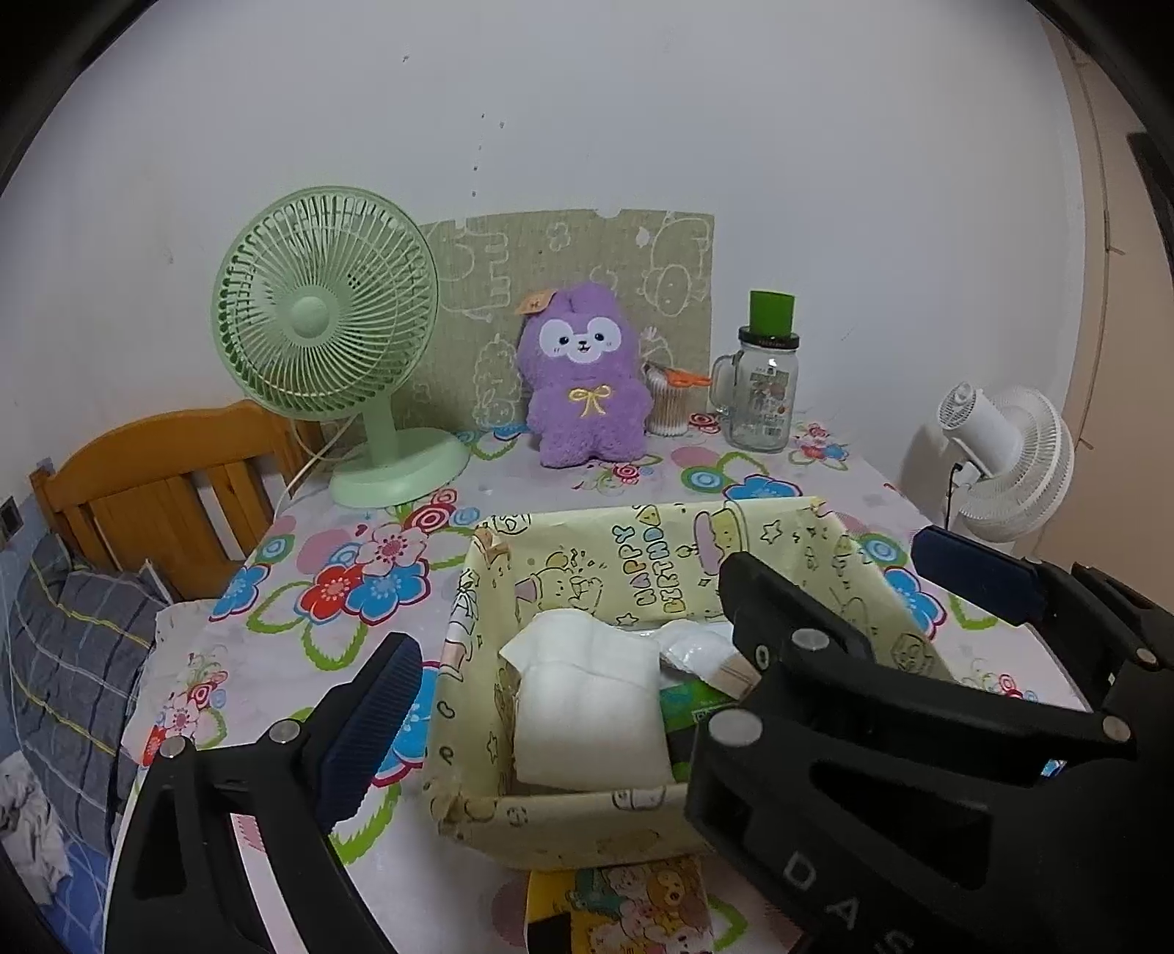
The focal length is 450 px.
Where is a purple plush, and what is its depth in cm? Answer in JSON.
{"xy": [582, 376], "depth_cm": 45.7}
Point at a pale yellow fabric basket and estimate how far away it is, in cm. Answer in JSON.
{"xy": [645, 517], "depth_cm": 23.1}
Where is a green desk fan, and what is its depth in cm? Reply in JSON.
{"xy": [321, 321], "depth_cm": 28.9}
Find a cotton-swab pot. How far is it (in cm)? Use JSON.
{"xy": [668, 406], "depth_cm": 52.6}
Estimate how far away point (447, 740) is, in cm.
12.7
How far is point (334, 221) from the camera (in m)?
0.259
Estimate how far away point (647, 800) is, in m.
0.106
